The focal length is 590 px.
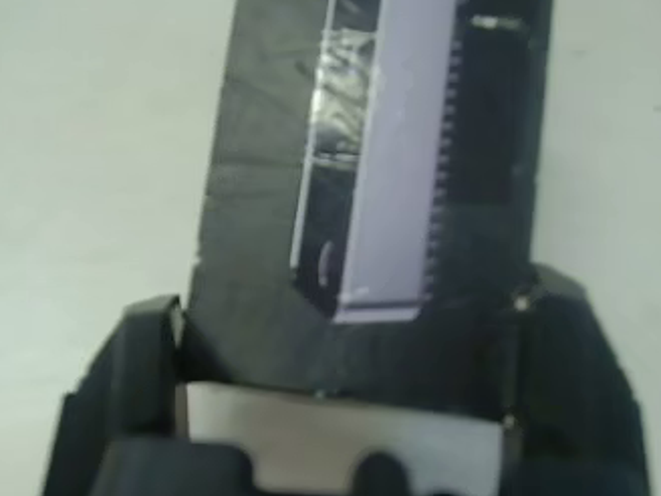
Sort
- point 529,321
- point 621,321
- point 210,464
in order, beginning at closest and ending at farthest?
point 210,464
point 529,321
point 621,321

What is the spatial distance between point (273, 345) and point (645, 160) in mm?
155

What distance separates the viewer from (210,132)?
0.189 m

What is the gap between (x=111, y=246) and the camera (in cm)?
16.8

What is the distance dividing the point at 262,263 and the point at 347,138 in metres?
0.028

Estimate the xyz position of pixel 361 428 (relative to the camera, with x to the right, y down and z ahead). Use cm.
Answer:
(0.8, 4.6, 14.9)

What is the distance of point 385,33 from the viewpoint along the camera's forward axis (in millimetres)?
121

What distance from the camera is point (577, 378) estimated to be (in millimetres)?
83

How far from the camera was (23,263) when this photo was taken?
0.162 m

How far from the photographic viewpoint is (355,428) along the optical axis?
14.8 centimetres

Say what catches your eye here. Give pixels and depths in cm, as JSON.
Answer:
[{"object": "lid", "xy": [389, 121], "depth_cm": 11.4}]

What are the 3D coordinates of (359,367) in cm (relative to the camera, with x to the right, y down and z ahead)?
(0.5, 2.0, 9.9)

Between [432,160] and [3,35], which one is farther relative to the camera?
[3,35]

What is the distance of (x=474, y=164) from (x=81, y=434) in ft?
0.262

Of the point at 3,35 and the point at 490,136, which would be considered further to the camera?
the point at 3,35

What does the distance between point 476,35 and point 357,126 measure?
29 millimetres

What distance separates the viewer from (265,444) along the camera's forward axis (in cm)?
14.3

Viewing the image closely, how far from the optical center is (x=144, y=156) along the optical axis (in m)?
0.183
